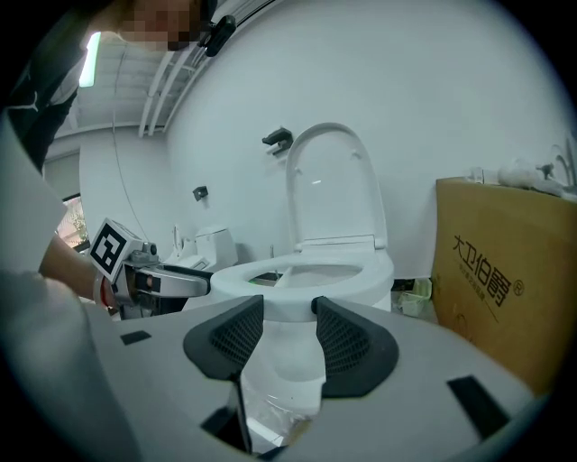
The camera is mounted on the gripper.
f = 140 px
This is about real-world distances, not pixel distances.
> How long would a straight line from the point at column 179, row 269 to the point at column 395, row 309 be? Reply in plain English.
I'd say 38.5in.
> I'd like the distance from the camera to the point at column 253, row 116. Reply in plain English.
32.9in, roughly.
> distance camera the point at column 179, row 269
Reply in plain English.
About 8.4in.
